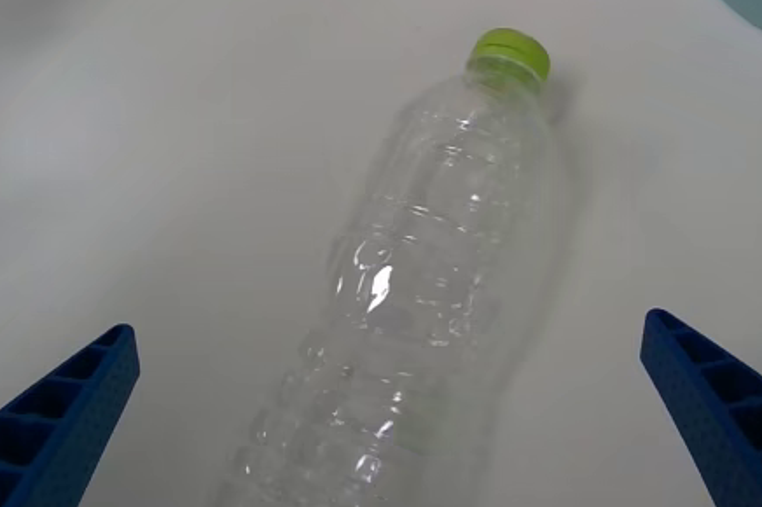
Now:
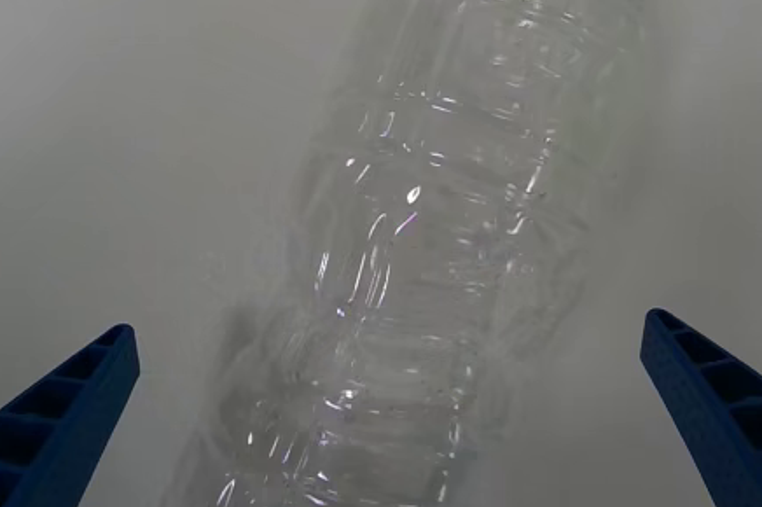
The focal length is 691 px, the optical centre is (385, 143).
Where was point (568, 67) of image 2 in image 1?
[489, 193]
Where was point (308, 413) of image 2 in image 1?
[317, 378]
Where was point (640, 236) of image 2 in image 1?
[560, 318]
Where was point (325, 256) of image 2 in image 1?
[336, 292]
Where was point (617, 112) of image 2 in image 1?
[549, 235]
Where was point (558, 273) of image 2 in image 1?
[502, 341]
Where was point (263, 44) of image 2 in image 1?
[319, 183]
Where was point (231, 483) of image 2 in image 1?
[269, 419]
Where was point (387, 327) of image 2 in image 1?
[367, 334]
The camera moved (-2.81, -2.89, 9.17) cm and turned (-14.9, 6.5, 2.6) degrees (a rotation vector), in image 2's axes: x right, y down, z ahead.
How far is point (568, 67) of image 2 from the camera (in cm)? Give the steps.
Match in image 1: (489, 193)
Lens distortion: small
Without the rotation = (489, 193) rotated by (14.9, -6.5, -2.6) degrees = (408, 9)
Shift in x = 408 - 568 = -160 px
Pixels from centre = 408 - 385 = 23 px
Depth = (focal length * move right - pixels from centre * move ahead) / shift = (691 * (-2.81) - 23 * 9.17) / (-160) = (-1941.71 - 210.91) / (-160) = -2152.62 / (-160) = 13.5 cm
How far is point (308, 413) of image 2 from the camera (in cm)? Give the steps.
Match in image 1: (317, 378)
Lens distortion: small
Without the rotation = (317, 378) rotated by (14.9, -6.5, -2.6) degrees = (248, 196)
Shift in y = 196 - 413 = -217 px
Pixels from centre = 196 - 143 = 53 px
Depth = (focal length * move down - pixels from centre * move ahead) / shift = (691 * (-2.89) - 53 * 9.17) / (-217) = (-1996.99 - 486.01) / (-217) = -2483 / (-217) = 11.4 cm
